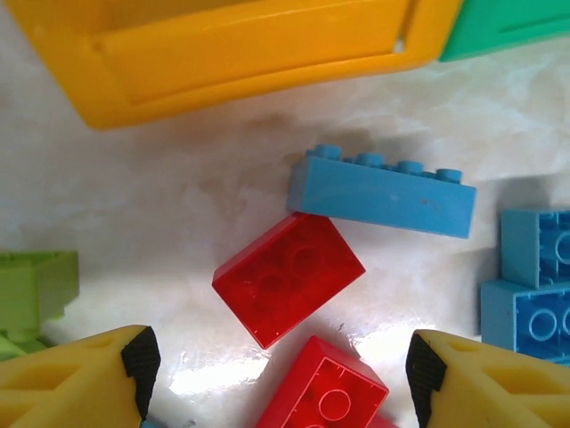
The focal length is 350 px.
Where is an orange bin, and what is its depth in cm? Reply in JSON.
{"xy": [134, 61], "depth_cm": 9.6}
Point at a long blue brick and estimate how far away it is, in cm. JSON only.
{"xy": [359, 189], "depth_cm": 11.9}
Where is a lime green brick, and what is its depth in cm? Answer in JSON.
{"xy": [38, 281], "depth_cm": 10.9}
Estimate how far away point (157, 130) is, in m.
0.138
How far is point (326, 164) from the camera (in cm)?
11.7
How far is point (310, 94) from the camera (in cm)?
14.6
